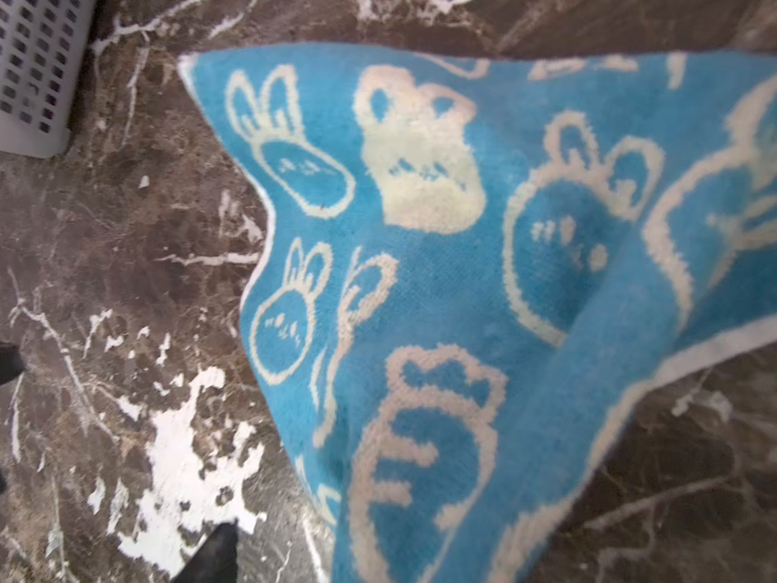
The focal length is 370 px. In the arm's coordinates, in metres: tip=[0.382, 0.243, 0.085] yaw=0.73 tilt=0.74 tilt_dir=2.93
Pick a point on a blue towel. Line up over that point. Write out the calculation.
Blue towel: pixel (428, 161)
Going straight down, the gripper lands at: (421, 473)
Offset right in the image ~ 0.021 m
Offset up in the image ~ 0.099 m
Image right, in the arm's axes = (cos(yaw), sin(yaw)) = (cos(0.73), sin(0.73)) = (0.745, 0.667)
Image up, in the arm's axes = (-sin(yaw), cos(yaw)) = (-0.667, 0.745)
Move = offset right * image right + offset up * image up = 0.021 * (0.745, 0.667) + 0.099 * (-0.667, 0.745) = (-0.050, 0.088) m
Goal = tip + move = (0.382, 0.243) + (-0.050, 0.088) = (0.332, 0.331) m
Length of the move = sqrt((-0.050)**2 + 0.088**2) = 0.101 m
Already lined up (within 0.02 m)? 0.101 >= 0.02, so no
